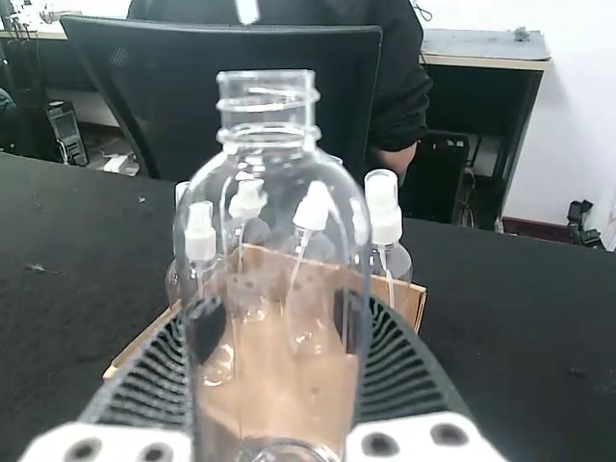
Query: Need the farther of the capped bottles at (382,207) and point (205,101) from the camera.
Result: point (205,101)
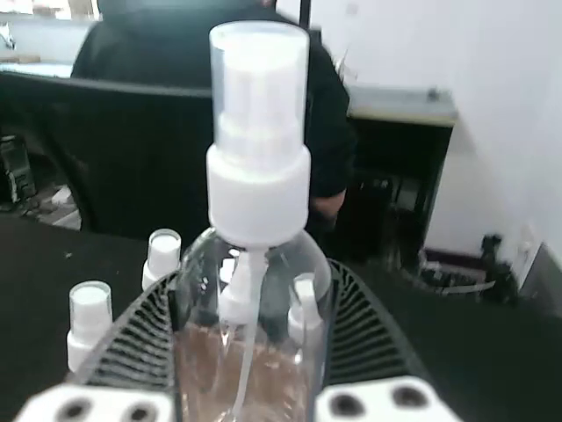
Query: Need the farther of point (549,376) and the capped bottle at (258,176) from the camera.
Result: point (549,376)
